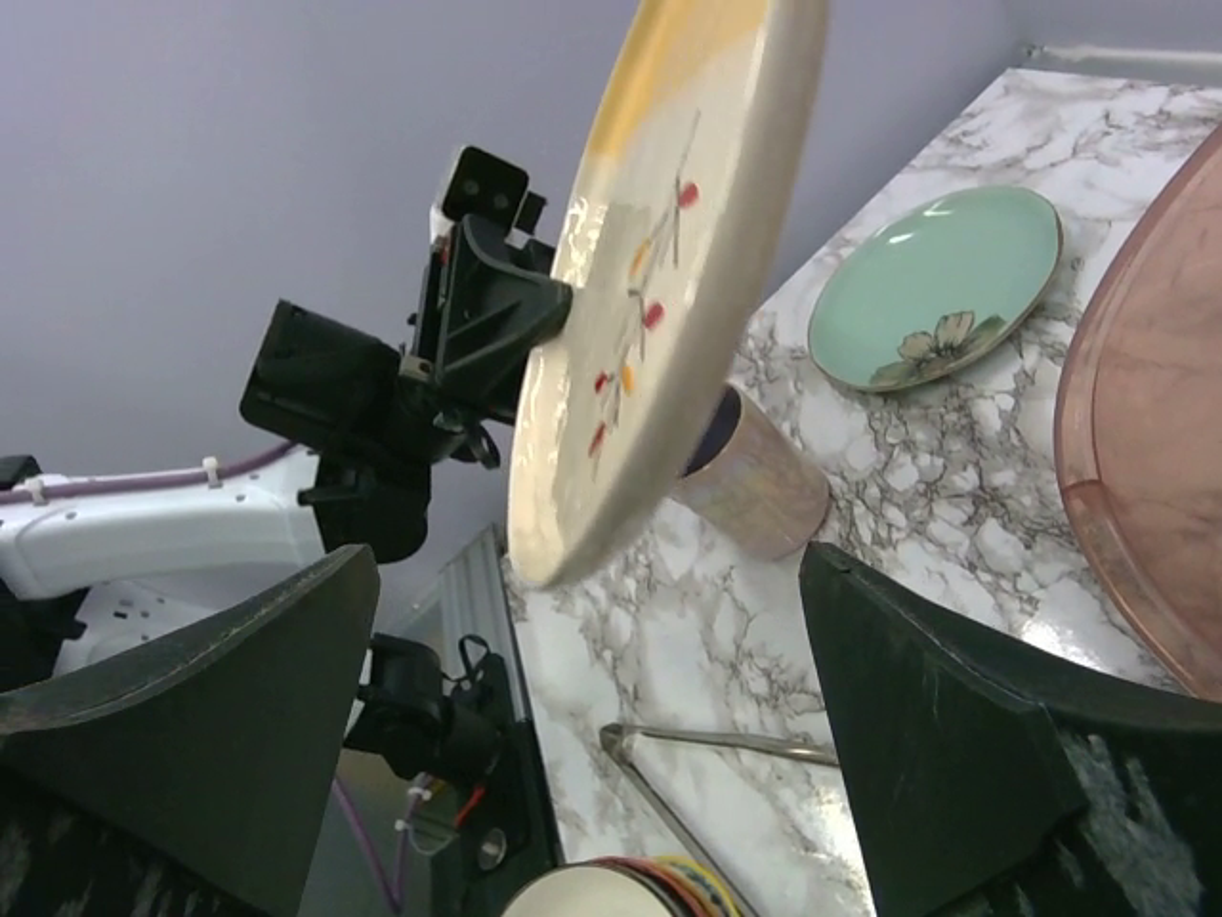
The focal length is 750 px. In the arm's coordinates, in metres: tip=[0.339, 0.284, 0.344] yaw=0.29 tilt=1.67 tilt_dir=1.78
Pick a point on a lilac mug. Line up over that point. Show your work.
Lilac mug: at (755, 488)
Spot straight below the gripper: below the image
Gap right in the image ≈ -0.073 m
Gap up in the image ≈ 0.263 m
Image right, in the arm's axes = (cos(yaw), sin(yaw)) = (cos(0.29), sin(0.29)) = (0.958, 0.286)
Image up, in the arm's axes = (-sin(yaw), cos(yaw)) = (-0.286, 0.958)
Move = gap right · image right + gap up · image up = -0.073 · (0.958, 0.286) + 0.263 · (-0.286, 0.958) = (-0.145, 0.231) m
Goal = tip + move = (0.339, 0.284) + (-0.145, 0.231) = (0.194, 0.515) m
Length of the move = √((-0.145)² + 0.231²) = 0.273 m
Lined up already (within 0.02 m)? 0.273 ≥ 0.02, so no
